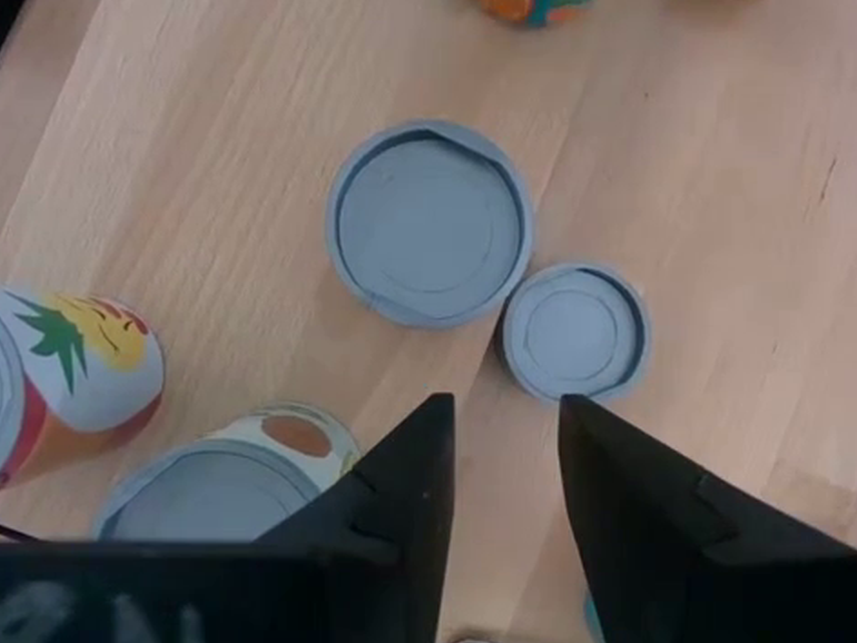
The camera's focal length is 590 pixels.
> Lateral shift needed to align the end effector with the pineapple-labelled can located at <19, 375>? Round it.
Left 12 cm.
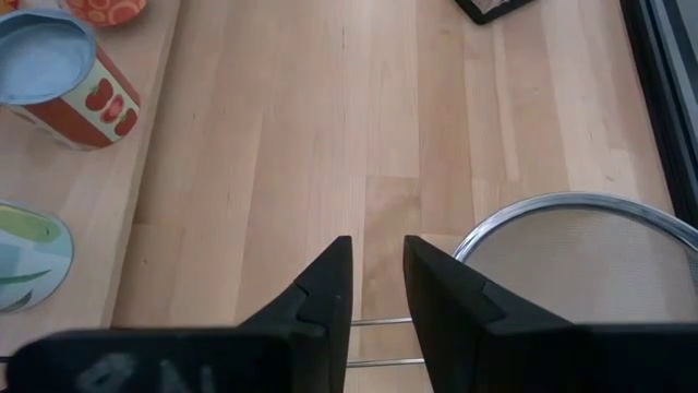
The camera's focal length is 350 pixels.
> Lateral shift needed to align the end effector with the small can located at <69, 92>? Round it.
Left 16 cm.
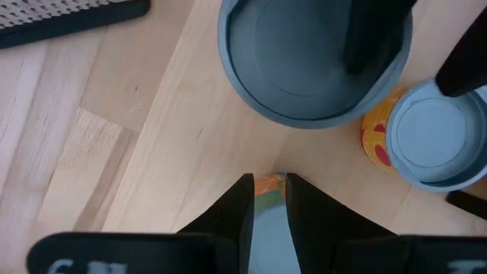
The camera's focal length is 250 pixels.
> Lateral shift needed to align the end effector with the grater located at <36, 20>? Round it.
Left 14 cm.
